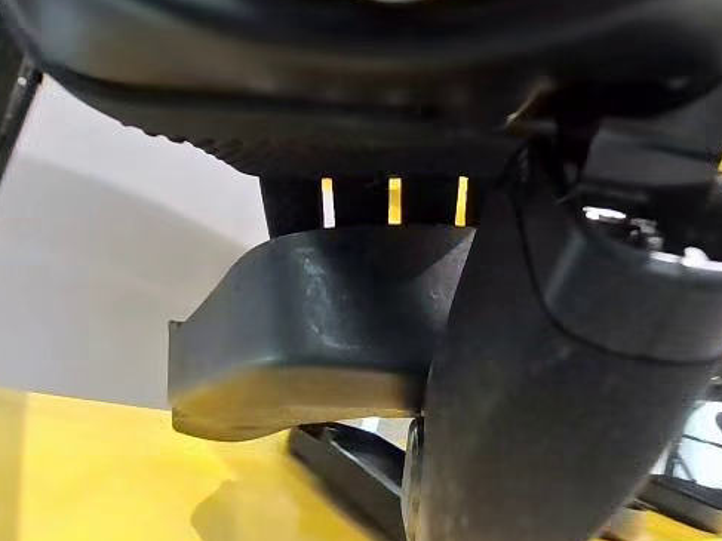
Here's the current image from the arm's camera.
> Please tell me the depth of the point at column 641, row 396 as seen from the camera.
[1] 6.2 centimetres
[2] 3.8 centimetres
1
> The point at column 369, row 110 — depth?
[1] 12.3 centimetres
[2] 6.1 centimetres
2
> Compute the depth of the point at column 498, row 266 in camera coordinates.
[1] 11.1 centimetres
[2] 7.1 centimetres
2
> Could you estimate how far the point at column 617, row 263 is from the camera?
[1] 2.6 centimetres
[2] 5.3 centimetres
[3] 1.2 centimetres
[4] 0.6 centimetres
2
